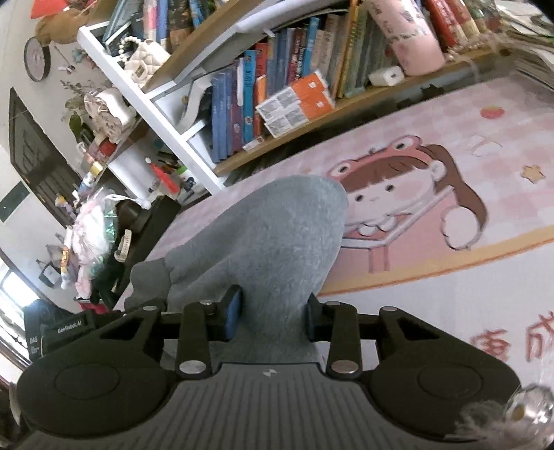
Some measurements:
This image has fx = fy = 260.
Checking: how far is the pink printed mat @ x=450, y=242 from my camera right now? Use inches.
Approximately 6.1 in
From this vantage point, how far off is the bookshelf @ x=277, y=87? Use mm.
Approximately 480 mm
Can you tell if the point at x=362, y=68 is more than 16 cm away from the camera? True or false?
True
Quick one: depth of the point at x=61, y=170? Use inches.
Approximately 53.0 in
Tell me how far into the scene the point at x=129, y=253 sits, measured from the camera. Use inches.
Approximately 25.9 in
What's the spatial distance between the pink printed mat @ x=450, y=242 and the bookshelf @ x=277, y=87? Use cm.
Approximately 46.1 cm
